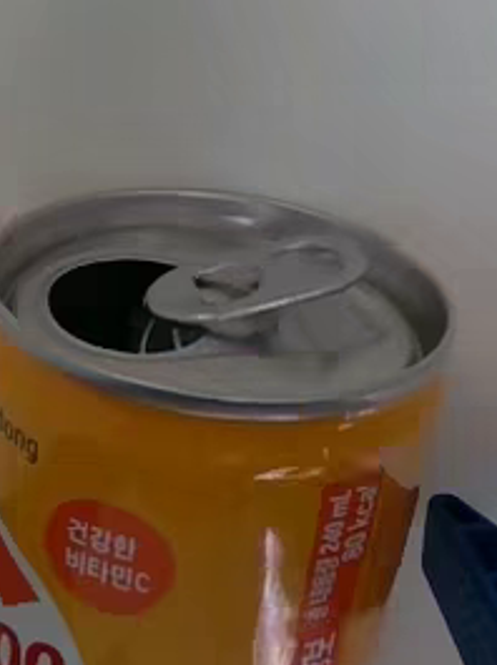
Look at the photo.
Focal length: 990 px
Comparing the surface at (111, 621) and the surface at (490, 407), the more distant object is the surface at (490, 407).
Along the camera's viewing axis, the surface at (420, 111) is 0.124 m out.
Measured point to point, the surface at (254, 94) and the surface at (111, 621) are 0.067 m apart.
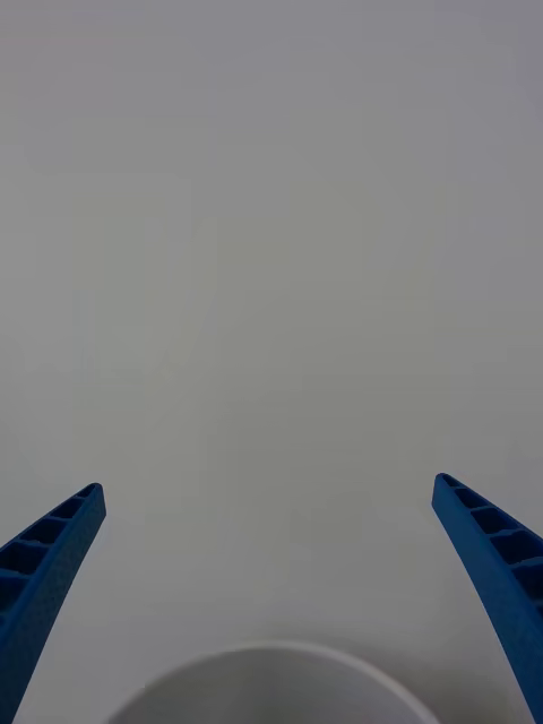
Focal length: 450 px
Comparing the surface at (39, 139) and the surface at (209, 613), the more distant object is the surface at (39, 139).
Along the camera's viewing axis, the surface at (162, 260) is 0.325 m out.
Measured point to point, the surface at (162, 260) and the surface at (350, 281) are 0.141 m apart.
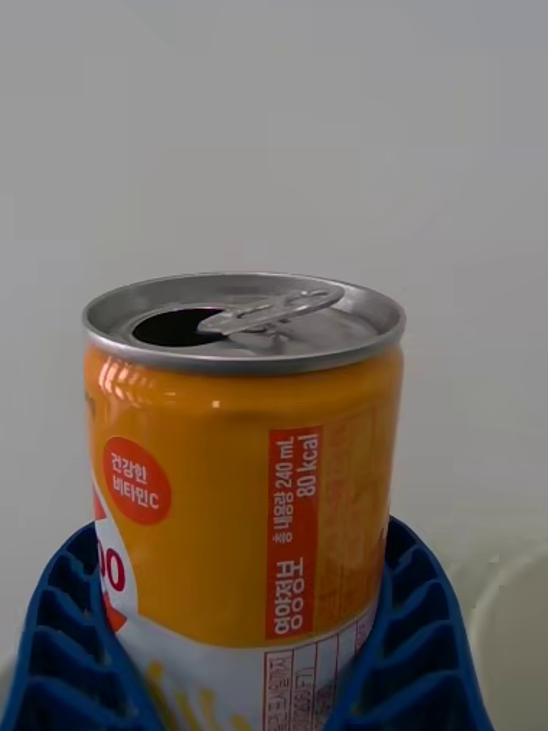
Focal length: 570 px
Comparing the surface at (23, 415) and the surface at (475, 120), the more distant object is the surface at (23, 415).
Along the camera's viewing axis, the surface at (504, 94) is 0.269 m out.
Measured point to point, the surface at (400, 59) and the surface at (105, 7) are 0.167 m apart.
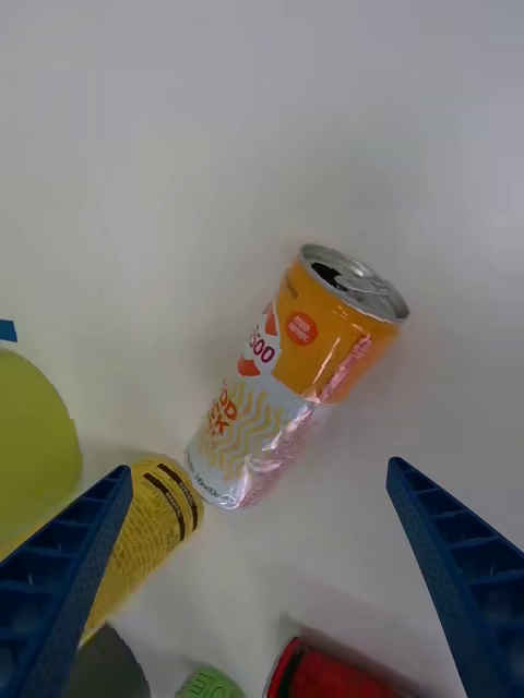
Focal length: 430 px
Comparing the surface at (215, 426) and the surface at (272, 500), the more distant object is the surface at (272, 500).
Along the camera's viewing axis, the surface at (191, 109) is 0.219 m out.
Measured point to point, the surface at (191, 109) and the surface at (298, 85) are 0.061 m apart.
